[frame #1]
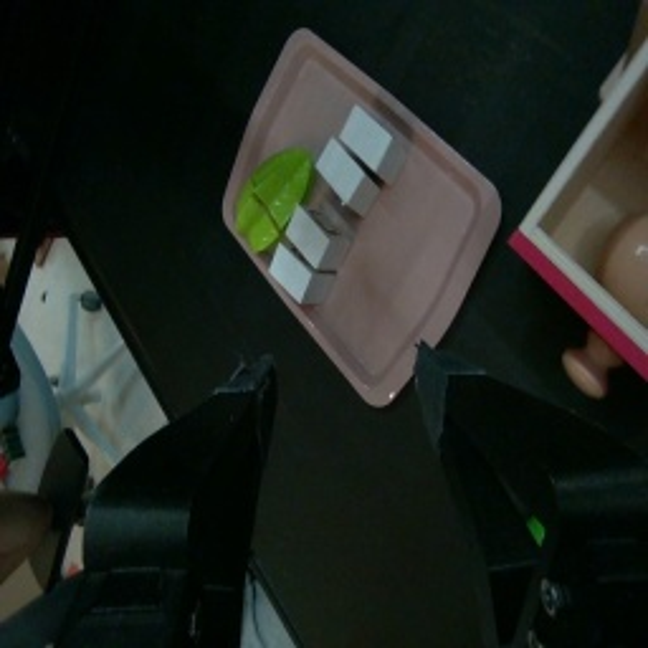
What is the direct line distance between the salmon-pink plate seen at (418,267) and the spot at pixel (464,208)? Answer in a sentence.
The real-world distance between the salmon-pink plate seen at (418,267) and the spot at pixel (464,208) is approximately 1.9 inches.
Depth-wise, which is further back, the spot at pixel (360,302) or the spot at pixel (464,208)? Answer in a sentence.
Depth comparison of the spot at pixel (360,302) and the spot at pixel (464,208): the farther is the spot at pixel (360,302).
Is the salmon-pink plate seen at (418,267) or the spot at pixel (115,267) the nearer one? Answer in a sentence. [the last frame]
Between the salmon-pink plate seen at (418,267) and the spot at pixel (115,267), the lens is nearest to the salmon-pink plate seen at (418,267).
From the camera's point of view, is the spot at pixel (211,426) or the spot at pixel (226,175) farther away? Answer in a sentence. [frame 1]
In terms of distance to the camera, between the spot at pixel (226,175) and the spot at pixel (211,426) the larger belongs to the spot at pixel (226,175).
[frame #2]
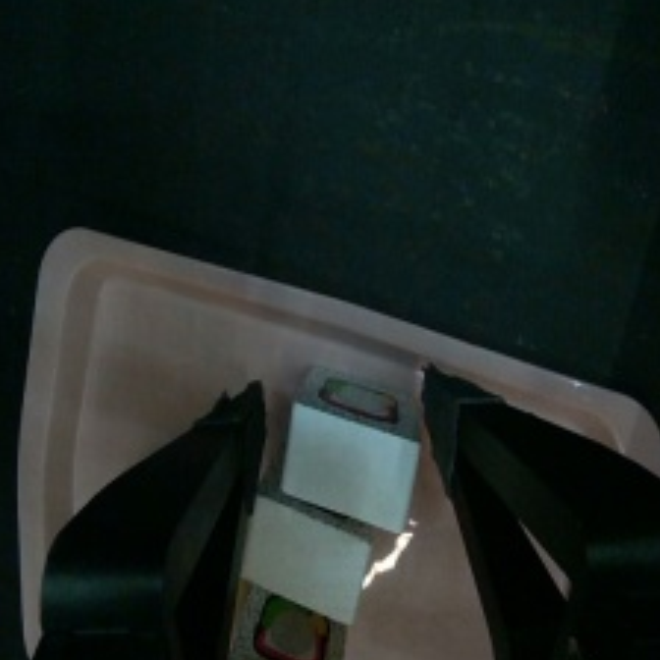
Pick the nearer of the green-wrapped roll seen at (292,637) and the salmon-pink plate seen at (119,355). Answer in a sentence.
Depth-wise, of the green-wrapped roll seen at (292,637) and the salmon-pink plate seen at (119,355), the nearer is the green-wrapped roll.
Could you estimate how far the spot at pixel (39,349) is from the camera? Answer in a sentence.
In camera coordinates, the spot at pixel (39,349) has a depth of 7.4 inches.
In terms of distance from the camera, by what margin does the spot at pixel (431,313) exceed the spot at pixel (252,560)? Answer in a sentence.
The front-to-back separation from the spot at pixel (252,560) back to the spot at pixel (431,313) is 1.3 inches.
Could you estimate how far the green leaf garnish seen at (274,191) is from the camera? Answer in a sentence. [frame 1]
Along the camera's viewing axis, the green leaf garnish seen at (274,191) is 14.2 inches out.
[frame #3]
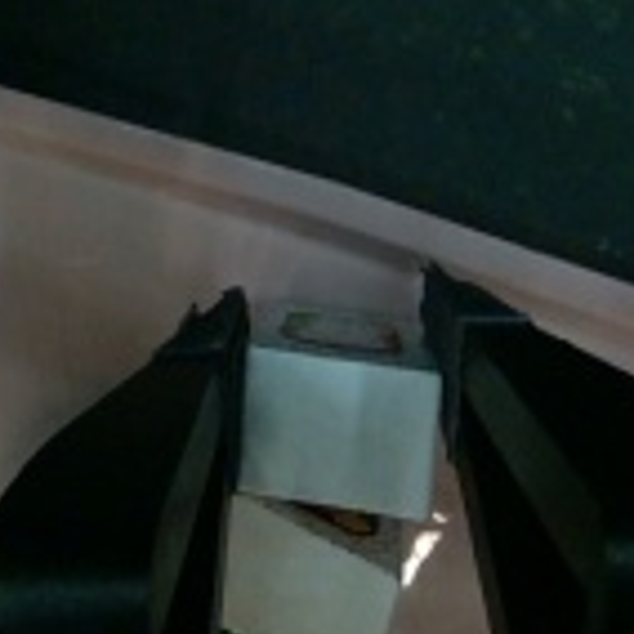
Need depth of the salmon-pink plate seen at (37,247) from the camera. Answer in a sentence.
Measured from the camera, the salmon-pink plate seen at (37,247) is 7.6 inches away.
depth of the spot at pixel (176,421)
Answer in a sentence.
The distance between the lens and the spot at pixel (176,421) is 3.7 inches.
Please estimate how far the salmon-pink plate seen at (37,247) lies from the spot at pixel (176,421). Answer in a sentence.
The 3D distance between the salmon-pink plate seen at (37,247) and the spot at pixel (176,421) comes to 4.7 inches.
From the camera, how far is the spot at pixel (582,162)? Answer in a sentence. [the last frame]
Measured from the camera, the spot at pixel (582,162) is 6.8 inches away.
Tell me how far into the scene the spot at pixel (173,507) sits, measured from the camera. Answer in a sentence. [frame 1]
The camera depth at the spot at pixel (173,507) is 2.8 inches.
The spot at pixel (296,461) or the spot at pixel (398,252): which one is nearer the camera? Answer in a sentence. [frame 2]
In the comparison between the spot at pixel (296,461) and the spot at pixel (398,252), the closer to the camera is the spot at pixel (296,461).
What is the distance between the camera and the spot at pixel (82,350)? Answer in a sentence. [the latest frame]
The camera's distance to the spot at pixel (82,350) comes out to 7.8 inches.
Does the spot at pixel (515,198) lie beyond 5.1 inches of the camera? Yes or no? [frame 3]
Yes
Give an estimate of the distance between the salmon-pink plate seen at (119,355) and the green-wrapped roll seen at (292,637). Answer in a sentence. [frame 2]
The distance separating the salmon-pink plate seen at (119,355) and the green-wrapped roll seen at (292,637) is roughly 4.5 inches.
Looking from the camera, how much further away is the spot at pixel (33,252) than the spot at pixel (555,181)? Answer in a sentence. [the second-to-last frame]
The camera's distance to the spot at pixel (33,252) is greater than its distance to the spot at pixel (555,181) by 1.3 inches.
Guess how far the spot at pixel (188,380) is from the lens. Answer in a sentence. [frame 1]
In camera coordinates, the spot at pixel (188,380) has a depth of 18.7 inches.
